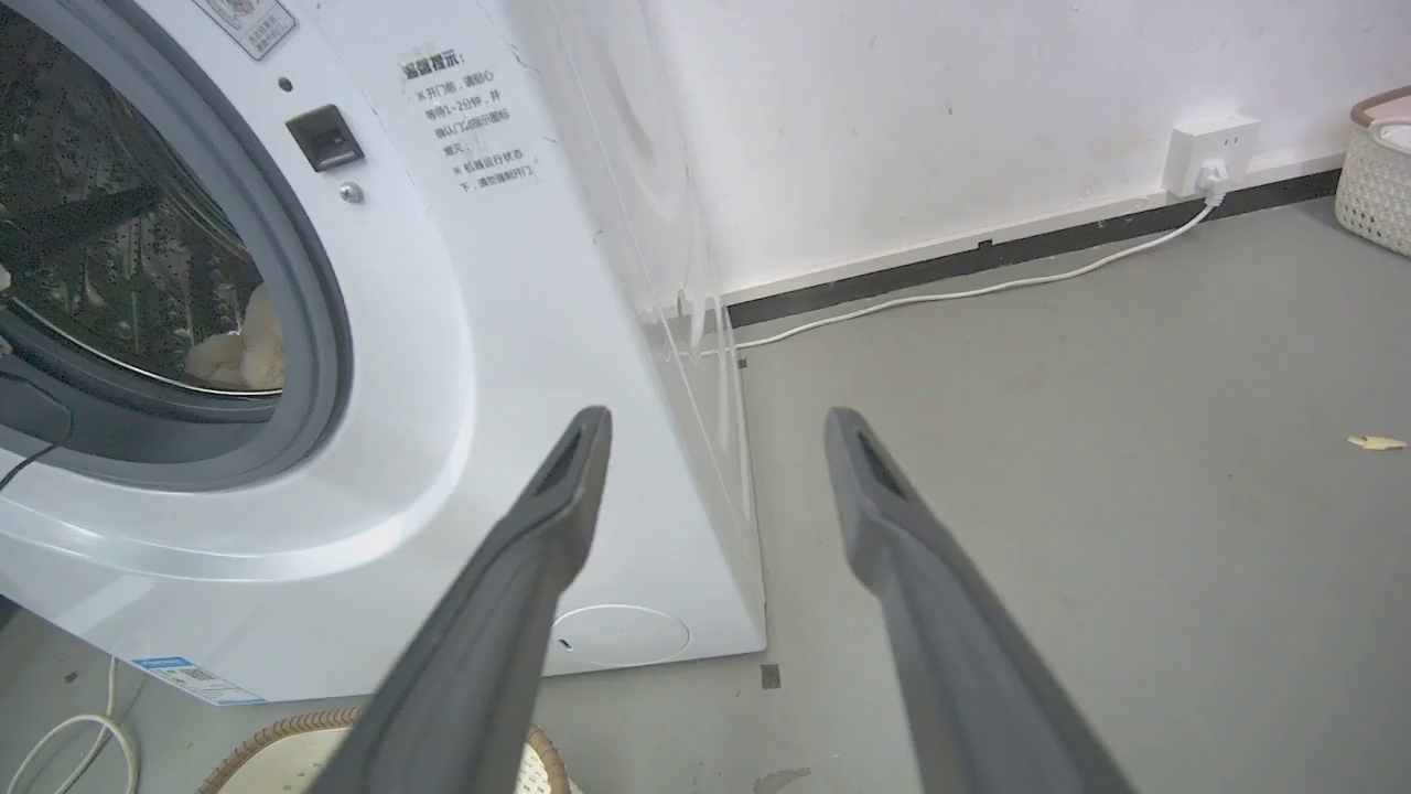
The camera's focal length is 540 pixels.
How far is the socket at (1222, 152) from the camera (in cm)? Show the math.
Actual size: about 10.7 cm
Edge pixels: (1166, 162), (1254, 148)
Apparent size = sqrt((1254 - 1166)^2 + (162 - 148)^2) = 89 px
Distance from the camera = focal length * actual size / apparent size = 540 * 10.7 / 89 = 64.9 cm
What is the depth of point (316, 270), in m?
0.26
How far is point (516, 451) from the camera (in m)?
0.30
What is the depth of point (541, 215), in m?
0.21
